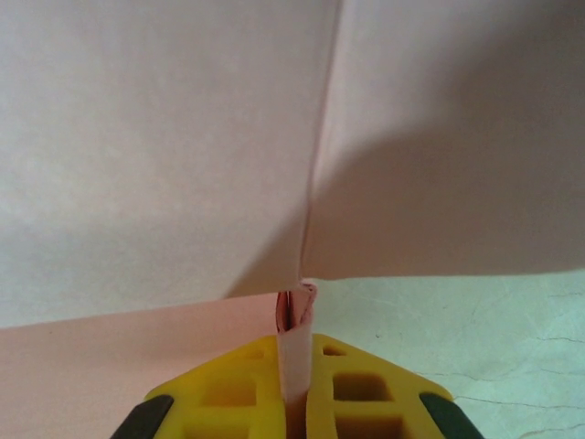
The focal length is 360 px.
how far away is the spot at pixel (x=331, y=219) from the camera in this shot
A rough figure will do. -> It's roughly 10 centimeters from the lens.
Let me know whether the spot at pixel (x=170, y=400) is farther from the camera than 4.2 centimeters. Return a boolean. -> True
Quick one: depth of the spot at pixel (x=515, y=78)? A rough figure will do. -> 9 centimeters from the camera.
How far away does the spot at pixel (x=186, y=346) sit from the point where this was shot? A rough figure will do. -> Its depth is about 10 centimeters.
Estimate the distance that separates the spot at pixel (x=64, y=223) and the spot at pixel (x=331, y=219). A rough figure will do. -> Close to 7 centimeters.
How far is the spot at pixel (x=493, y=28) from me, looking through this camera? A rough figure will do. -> I'd say 9 centimeters.
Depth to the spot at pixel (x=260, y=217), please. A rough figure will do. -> I'd say 9 centimeters.
